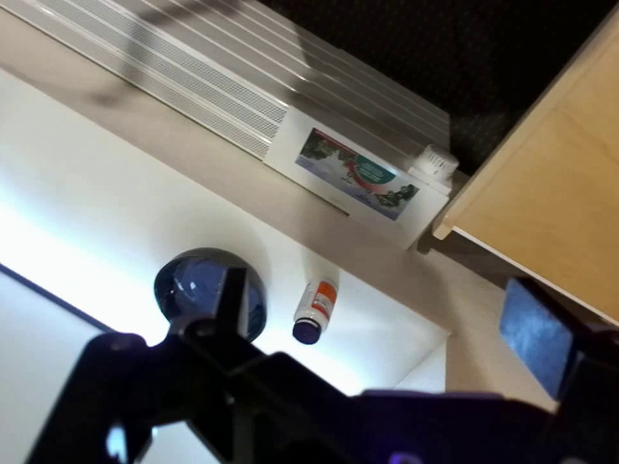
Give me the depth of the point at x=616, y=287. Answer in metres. 0.723
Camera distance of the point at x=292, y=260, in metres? 0.721
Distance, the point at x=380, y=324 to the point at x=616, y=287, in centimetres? 35.3
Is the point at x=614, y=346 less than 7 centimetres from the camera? no
